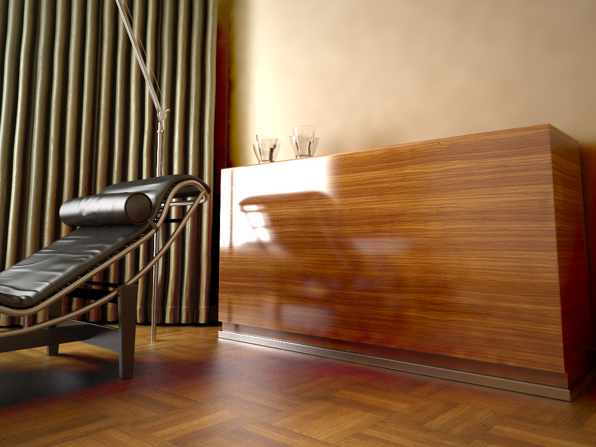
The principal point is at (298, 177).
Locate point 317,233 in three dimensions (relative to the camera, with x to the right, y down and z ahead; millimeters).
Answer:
(89, 254, 2335)

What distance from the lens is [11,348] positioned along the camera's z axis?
1.90m

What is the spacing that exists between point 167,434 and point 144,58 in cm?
258

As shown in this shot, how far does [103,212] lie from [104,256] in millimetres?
247

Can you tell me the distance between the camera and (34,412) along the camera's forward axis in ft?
5.01

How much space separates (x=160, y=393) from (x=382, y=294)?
3.00 feet

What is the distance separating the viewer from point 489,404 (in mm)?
1600

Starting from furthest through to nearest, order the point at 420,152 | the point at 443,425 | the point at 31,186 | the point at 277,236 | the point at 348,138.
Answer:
the point at 31,186 → the point at 348,138 → the point at 277,236 → the point at 420,152 → the point at 443,425

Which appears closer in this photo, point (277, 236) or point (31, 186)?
point (277, 236)

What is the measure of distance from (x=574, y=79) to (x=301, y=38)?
1566 mm

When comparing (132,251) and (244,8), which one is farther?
(244,8)

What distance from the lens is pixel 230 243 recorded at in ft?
8.88

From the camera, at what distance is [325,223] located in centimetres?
231

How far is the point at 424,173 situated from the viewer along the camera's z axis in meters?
2.02

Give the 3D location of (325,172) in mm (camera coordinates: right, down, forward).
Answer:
(126, -21, 2337)

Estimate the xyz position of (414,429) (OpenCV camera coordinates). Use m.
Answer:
(0.31, 0.68, 1.38)

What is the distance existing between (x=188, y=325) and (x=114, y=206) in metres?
1.34

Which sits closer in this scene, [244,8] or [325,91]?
[325,91]

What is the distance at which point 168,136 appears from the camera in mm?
3244

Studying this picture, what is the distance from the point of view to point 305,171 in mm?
2416

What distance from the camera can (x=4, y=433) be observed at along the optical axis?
135 centimetres

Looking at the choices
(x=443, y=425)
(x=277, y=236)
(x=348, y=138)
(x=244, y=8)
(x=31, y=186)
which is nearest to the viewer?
(x=443, y=425)

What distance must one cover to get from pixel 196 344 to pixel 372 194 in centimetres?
117
